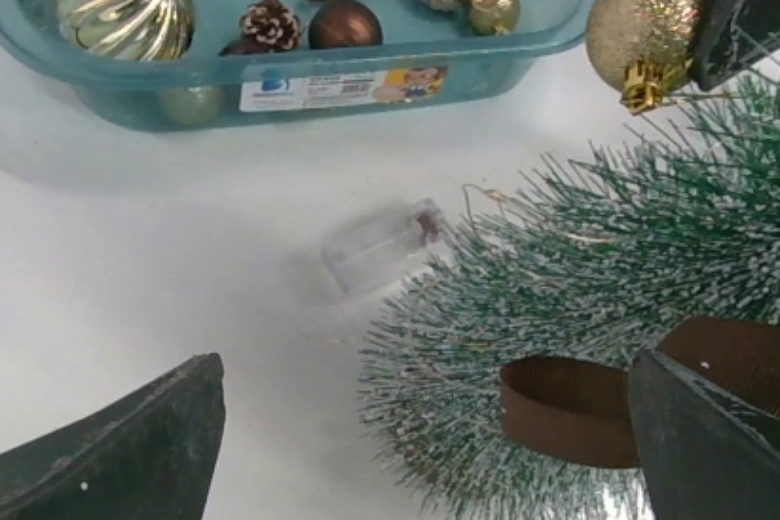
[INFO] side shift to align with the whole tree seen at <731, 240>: Right 0.08 m.
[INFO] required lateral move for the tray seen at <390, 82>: Left.
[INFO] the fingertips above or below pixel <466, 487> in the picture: Above.
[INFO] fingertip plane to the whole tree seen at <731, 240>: 0.05 m.
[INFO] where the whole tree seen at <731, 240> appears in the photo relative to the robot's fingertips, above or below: Above.
